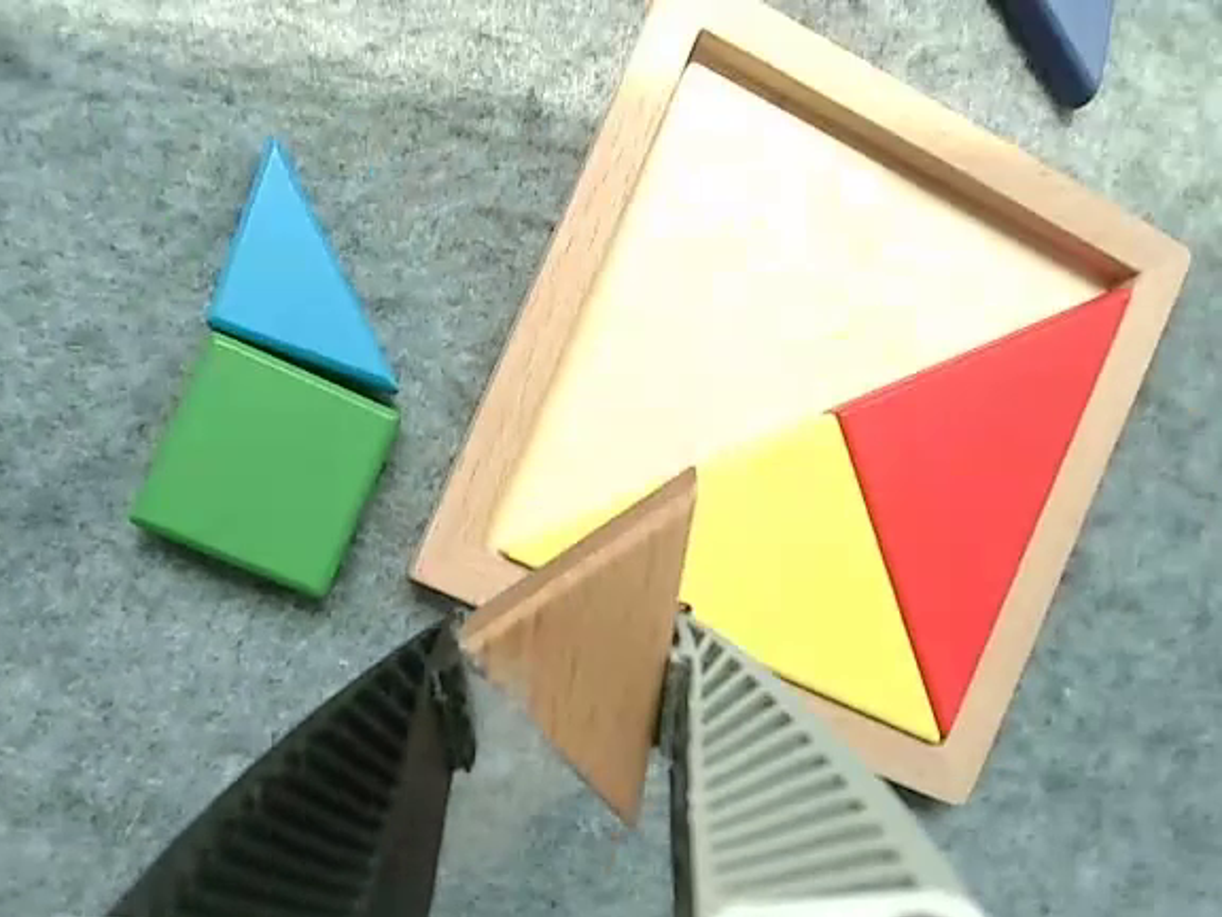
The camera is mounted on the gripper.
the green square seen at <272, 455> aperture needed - 34 mm.
